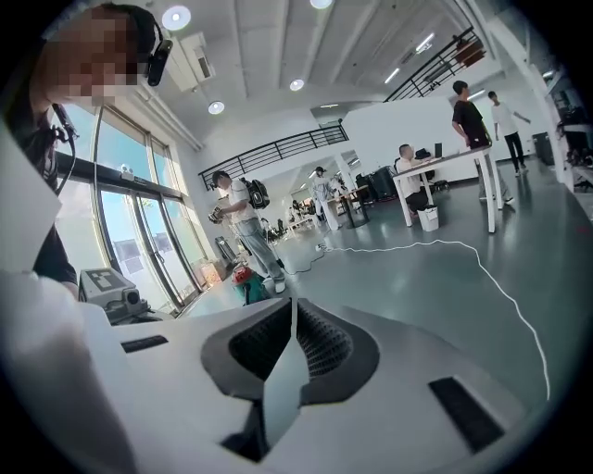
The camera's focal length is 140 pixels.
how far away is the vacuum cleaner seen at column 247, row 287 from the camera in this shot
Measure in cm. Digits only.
144.0

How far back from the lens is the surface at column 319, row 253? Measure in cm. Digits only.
238.7

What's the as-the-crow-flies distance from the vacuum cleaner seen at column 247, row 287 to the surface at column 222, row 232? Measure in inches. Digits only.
165.4

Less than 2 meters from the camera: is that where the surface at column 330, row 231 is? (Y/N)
N.

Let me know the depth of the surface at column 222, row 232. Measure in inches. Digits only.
195.8

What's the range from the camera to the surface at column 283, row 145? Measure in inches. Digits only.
194.6

